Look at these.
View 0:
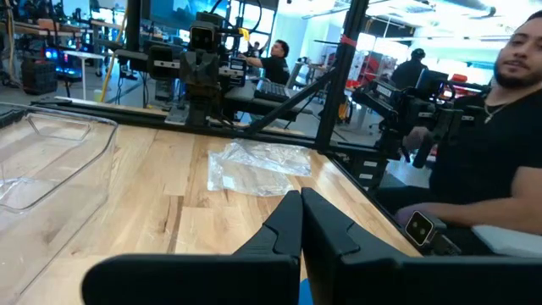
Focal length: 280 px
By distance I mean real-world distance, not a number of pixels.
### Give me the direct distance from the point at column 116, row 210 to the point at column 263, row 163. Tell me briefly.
About 31.9 cm, straight-line.

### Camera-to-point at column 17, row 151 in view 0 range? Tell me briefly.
About 45.5 cm.

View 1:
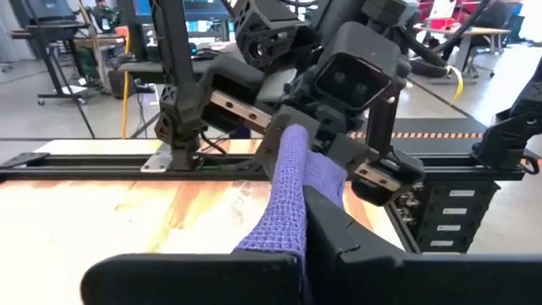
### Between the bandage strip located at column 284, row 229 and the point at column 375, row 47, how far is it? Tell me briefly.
My estimate is 16.7 cm.

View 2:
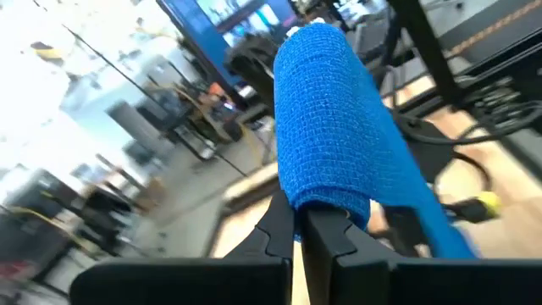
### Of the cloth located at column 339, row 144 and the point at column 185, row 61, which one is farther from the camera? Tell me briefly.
The point at column 185, row 61 is further away.

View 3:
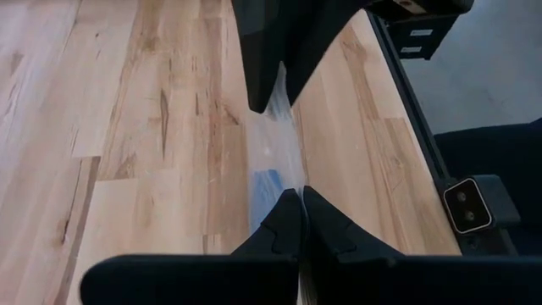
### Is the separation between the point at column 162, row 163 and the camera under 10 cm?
no

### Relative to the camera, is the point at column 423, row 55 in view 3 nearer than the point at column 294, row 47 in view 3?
no

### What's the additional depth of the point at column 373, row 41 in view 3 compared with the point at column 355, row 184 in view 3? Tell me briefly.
That's about 11.3 cm.

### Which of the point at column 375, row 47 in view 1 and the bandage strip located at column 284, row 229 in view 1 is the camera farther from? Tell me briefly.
The point at column 375, row 47 in view 1 is farther.

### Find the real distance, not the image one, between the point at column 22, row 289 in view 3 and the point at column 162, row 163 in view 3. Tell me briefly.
Roughly 15.9 cm.

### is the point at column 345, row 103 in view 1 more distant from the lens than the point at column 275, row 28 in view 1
no

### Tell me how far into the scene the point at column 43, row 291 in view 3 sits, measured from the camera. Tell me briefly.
24.0 cm, roughly.

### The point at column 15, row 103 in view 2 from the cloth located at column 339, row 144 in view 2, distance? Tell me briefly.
Close to 456.2 cm.

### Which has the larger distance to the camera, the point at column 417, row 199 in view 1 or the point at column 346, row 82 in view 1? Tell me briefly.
It's the point at column 417, row 199 in view 1.

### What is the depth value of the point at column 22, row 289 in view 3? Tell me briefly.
Close to 24.0 cm.

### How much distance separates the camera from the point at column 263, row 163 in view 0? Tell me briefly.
Its depth is about 62.0 cm.

